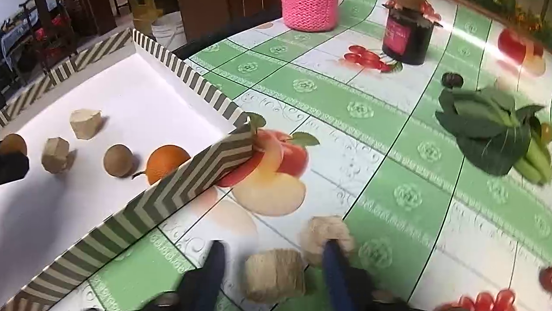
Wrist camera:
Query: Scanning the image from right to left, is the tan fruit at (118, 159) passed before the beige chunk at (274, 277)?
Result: No
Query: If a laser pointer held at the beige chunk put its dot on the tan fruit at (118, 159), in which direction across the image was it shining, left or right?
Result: Left
